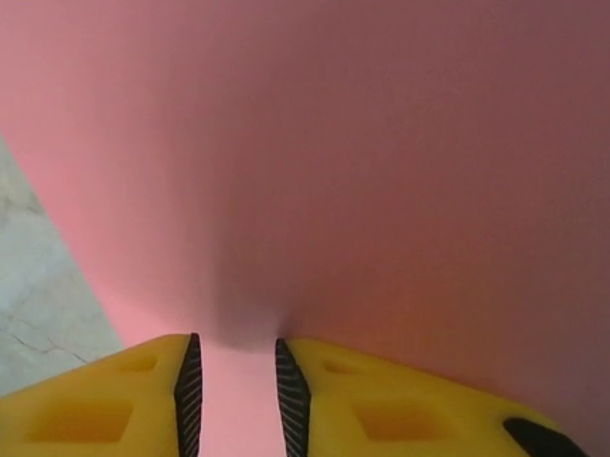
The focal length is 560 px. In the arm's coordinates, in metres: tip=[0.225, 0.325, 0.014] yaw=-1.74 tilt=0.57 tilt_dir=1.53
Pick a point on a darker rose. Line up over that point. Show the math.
Darker rose: pixel (354, 65)
Spot straight below the gripper: (252, 348)
Error right in the image ≈ 0.014 m
Error up in the image ≈ 0.054 m
Image right, in the arm's axes = (cos(yaw), sin(yaw)) = (cos(-1.74), sin(-1.74)) = (-0.168, -0.986)
Image up, in the arm's axes = (-sin(yaw), cos(yaw)) = (0.986, -0.168)
Move = error right × image right + error up × image up = 0.014 × (-0.168, -0.986) + 0.054 × (0.986, -0.168) = (0.051, -0.023) m
New position = tip + move = (0.225, 0.325) + (0.051, -0.023) = (0.276, 0.302) m
Distance to move = √(0.051² + (-0.023)²) = 0.056 m
Lined up before the move (within 0.02 m)? 0.056 ≥ 0.02, so no
